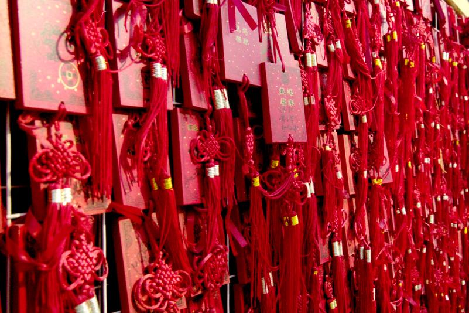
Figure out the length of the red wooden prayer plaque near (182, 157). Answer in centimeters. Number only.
11.1

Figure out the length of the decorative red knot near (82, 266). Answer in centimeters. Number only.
6.9

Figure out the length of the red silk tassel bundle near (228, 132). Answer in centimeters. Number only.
14.9

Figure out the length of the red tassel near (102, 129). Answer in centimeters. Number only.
14.3

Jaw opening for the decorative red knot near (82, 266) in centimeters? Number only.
4.8

